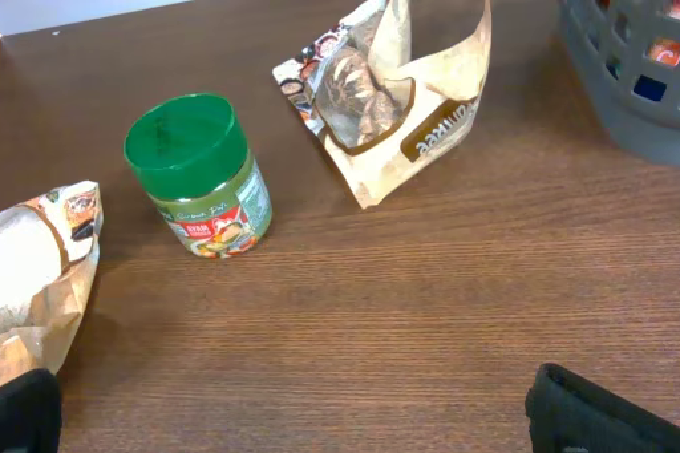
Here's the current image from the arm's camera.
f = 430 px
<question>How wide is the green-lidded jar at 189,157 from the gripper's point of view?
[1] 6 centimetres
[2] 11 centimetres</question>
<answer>[1]</answer>
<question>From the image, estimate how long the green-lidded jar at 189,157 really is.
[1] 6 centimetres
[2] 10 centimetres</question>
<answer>[2]</answer>
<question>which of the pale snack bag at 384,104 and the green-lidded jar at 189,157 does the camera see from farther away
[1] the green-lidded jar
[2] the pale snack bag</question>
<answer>[2]</answer>
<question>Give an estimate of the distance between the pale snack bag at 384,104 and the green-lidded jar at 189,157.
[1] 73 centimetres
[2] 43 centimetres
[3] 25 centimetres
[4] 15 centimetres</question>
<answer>[4]</answer>
